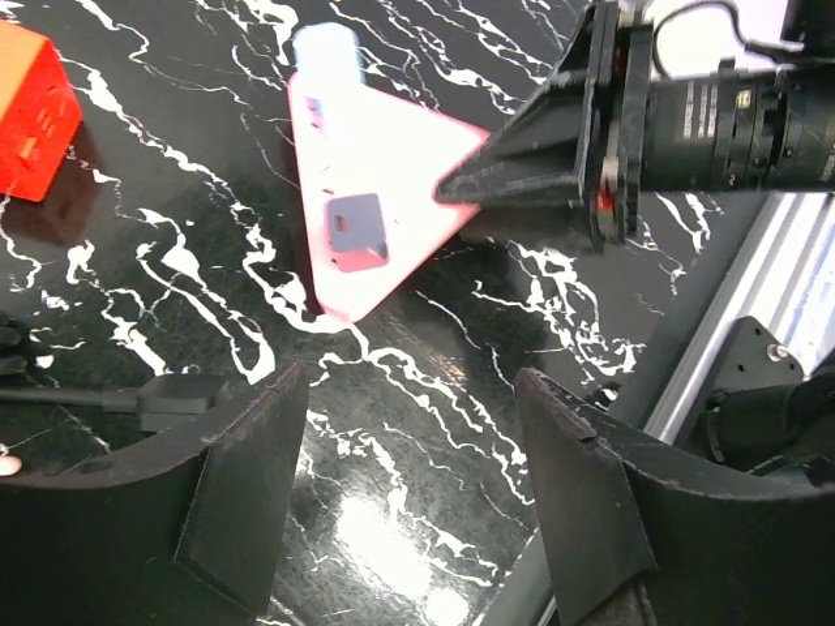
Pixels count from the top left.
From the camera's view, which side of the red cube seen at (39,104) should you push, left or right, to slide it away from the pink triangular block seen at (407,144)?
Right.
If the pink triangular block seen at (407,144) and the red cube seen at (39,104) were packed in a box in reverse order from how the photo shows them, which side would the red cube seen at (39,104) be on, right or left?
Right.
